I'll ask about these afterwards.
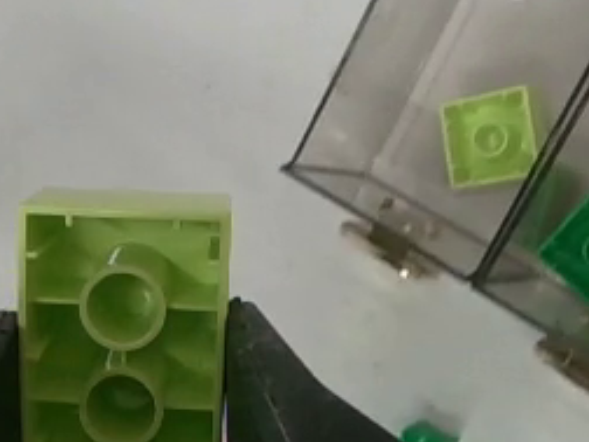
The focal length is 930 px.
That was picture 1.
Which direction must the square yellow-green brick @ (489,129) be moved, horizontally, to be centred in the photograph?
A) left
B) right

A

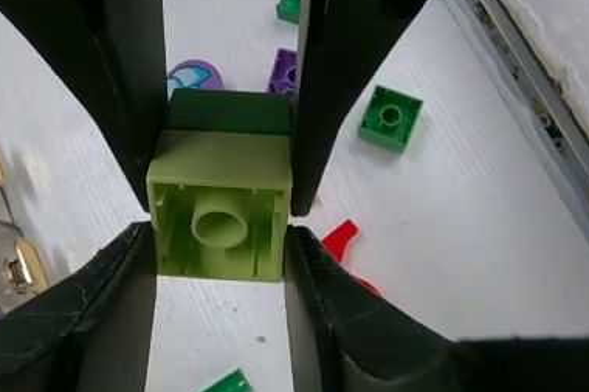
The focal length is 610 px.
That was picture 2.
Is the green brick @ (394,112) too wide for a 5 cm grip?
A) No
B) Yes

A

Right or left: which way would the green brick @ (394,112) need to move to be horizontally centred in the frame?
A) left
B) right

A

